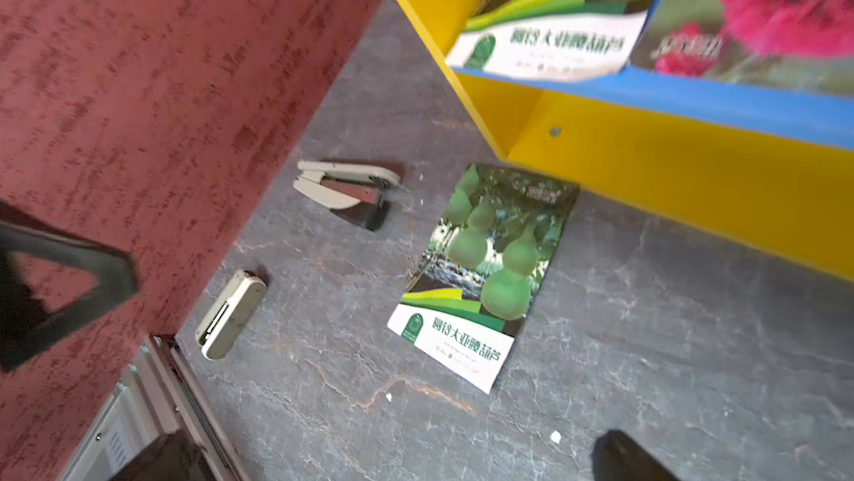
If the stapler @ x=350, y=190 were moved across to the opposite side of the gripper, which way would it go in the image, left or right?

Right.

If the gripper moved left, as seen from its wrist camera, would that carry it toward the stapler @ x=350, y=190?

Yes.

